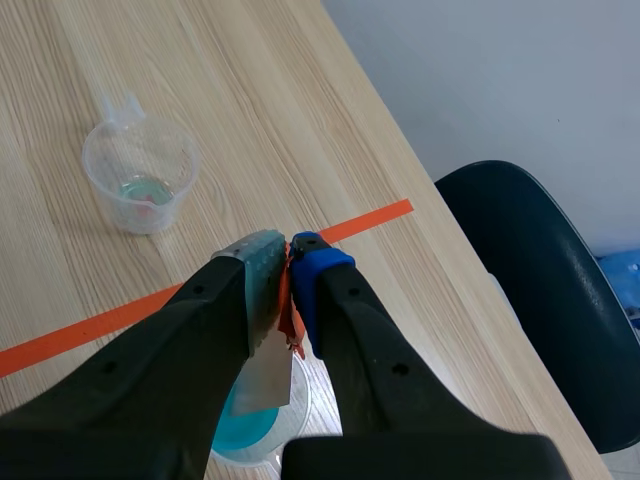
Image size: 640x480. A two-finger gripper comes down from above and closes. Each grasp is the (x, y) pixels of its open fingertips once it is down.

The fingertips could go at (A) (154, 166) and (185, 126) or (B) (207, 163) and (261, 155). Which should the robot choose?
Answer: A

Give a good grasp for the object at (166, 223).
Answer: [[173, 172], [207, 174]]

